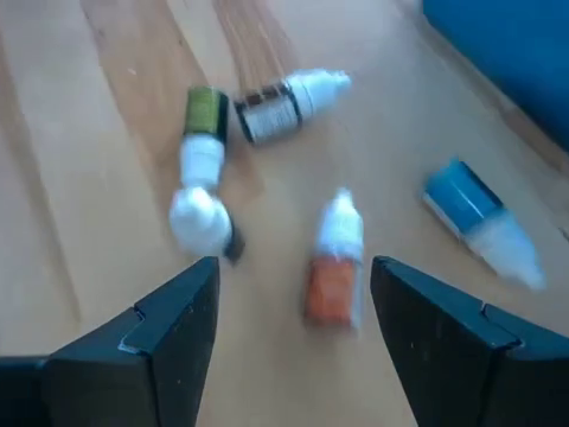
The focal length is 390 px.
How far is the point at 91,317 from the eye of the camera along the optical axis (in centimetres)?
14.5

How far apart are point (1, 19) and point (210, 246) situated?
0.614 feet

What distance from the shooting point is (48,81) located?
0.611 ft

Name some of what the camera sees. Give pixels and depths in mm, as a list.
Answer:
- red bottle (332,272): 131 mm

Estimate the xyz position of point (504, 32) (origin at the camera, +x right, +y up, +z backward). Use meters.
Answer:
(0.081, 0.067, -0.146)

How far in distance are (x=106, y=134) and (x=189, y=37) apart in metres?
0.06

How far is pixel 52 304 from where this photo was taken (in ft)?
0.48

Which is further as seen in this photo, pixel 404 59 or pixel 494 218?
pixel 404 59

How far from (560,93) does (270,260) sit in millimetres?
120

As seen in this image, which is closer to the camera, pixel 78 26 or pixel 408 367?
pixel 408 367

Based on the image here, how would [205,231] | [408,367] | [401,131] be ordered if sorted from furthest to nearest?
[401,131], [205,231], [408,367]

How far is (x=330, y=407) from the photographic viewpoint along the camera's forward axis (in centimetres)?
13.1

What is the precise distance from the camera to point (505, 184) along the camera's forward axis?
0.502 ft

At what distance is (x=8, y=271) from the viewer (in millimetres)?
154

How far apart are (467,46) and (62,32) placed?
19.9 cm

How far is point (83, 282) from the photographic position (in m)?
0.15

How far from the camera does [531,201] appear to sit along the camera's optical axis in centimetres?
15.0

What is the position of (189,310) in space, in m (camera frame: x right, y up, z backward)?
(-0.019, -0.019, -0.076)
